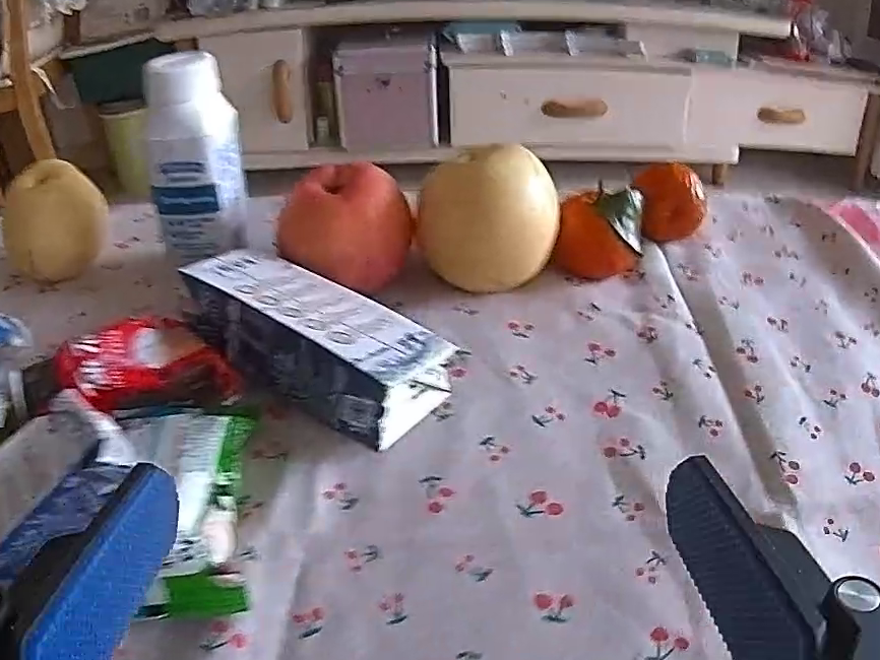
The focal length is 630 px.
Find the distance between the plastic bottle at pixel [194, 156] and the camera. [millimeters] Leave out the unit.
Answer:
315
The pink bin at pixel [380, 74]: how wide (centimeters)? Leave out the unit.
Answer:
20.9
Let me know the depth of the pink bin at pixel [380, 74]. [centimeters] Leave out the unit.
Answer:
125.5
